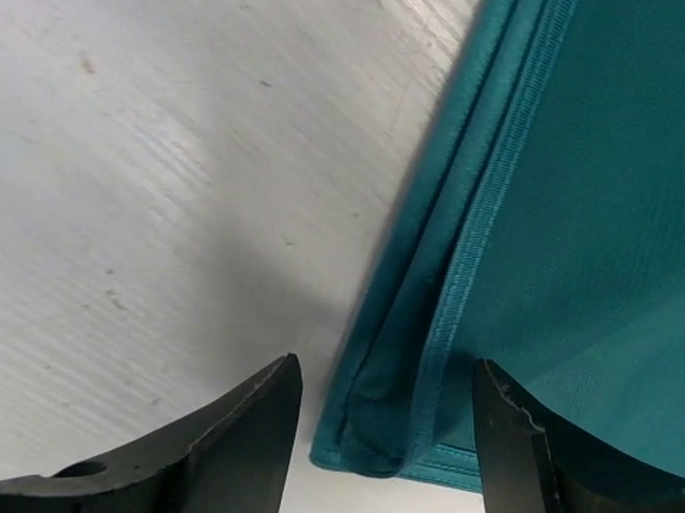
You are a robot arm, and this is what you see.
Relative to the hand, does the plain teal soft-cloth napkin seen at (631, 223) fall on the left or right?
[a] right
[b] left
=> a
how far forward must the claw go to be level with the plain teal soft-cloth napkin seen at (631, 223)
[a] 13.5 cm
[b] 3.4 cm
[c] 1.7 cm
[d] 6.8 cm
=> b
